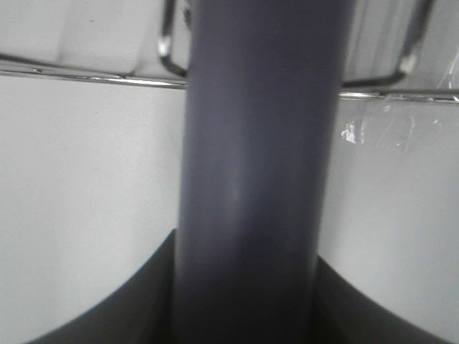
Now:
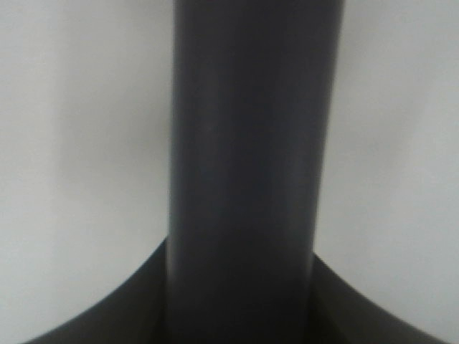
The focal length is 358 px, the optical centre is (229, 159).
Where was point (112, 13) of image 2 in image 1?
out of view
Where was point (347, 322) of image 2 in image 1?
on the gripper
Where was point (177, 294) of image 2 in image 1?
on the gripper
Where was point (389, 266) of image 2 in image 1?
out of view
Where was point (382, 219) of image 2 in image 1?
out of view
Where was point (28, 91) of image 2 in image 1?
out of view
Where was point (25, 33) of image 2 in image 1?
out of view
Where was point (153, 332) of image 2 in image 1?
on the gripper
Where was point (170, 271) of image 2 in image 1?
on the gripper
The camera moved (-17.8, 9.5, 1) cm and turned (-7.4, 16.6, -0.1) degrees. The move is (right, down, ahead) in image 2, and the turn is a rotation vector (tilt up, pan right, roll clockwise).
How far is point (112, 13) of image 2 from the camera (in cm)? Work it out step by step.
Match in image 1: out of view, so can't triangulate
Depth: about 14.3 cm
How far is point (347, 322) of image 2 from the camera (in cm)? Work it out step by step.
Match in image 1: it moves with the camera, so can't triangulate
Depth: about 6.7 cm
